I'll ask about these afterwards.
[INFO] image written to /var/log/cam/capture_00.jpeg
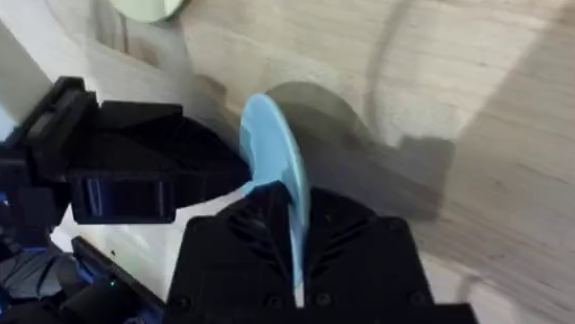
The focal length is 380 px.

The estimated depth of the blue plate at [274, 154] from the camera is 20.7 centimetres.
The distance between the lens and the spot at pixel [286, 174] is 18.8 centimetres.
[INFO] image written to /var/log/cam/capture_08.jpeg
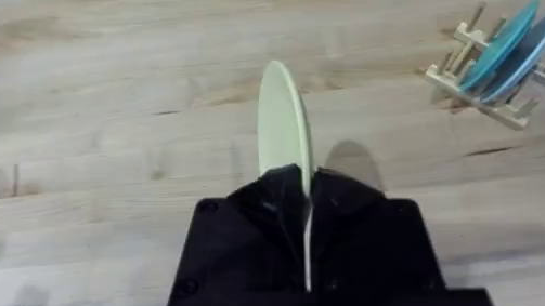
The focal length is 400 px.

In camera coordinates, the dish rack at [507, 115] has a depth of 43.5 centimetres.
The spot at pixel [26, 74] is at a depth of 60.1 centimetres.
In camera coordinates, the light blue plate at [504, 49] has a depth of 35.4 centimetres.
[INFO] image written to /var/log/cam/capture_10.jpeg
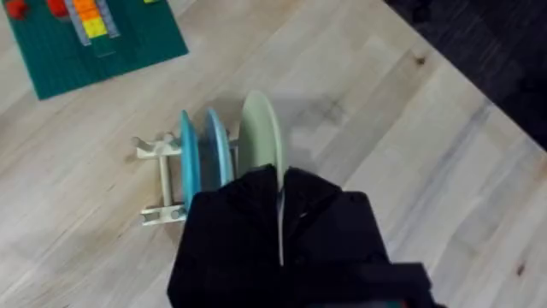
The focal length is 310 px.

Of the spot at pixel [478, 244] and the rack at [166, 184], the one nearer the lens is the rack at [166, 184].
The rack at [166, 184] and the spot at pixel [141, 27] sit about 17.9 centimetres from each other.
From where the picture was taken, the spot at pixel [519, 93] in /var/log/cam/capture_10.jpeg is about 152.0 centimetres away.
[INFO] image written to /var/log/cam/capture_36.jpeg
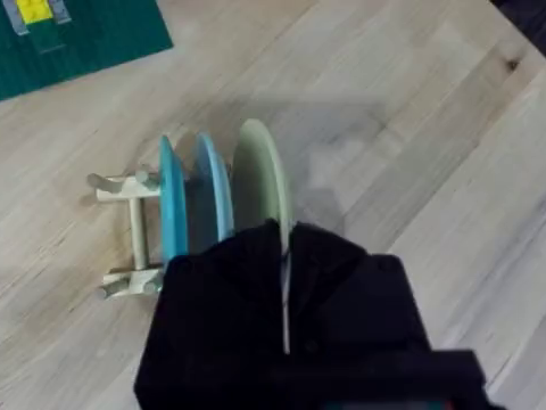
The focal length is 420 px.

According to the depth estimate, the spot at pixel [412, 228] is 34.0 centimetres from the camera.
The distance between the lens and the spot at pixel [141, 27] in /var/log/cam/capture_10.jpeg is 35.1 centimetres.
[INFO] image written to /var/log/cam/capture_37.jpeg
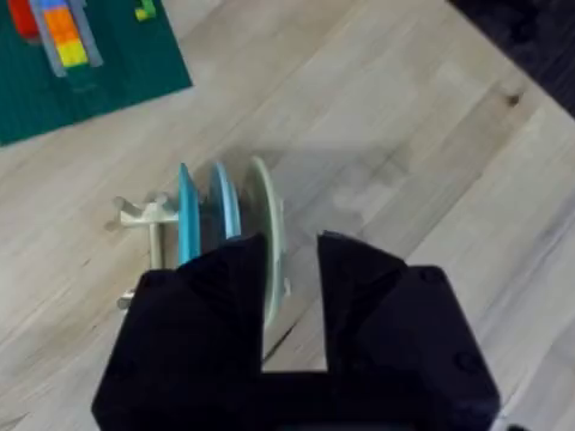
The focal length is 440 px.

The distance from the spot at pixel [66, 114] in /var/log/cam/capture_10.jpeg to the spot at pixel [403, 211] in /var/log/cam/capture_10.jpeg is 38.9 centimetres.
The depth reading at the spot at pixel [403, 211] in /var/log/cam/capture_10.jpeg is 37.1 centimetres.
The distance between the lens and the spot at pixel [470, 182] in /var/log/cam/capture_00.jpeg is 18.8 centimetres.
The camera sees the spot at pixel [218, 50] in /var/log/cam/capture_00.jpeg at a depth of 24.8 centimetres.
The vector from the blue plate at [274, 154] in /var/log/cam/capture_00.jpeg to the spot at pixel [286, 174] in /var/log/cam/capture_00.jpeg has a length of 2.3 centimetres.
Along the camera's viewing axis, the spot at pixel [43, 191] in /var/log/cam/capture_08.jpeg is 54.5 centimetres out.
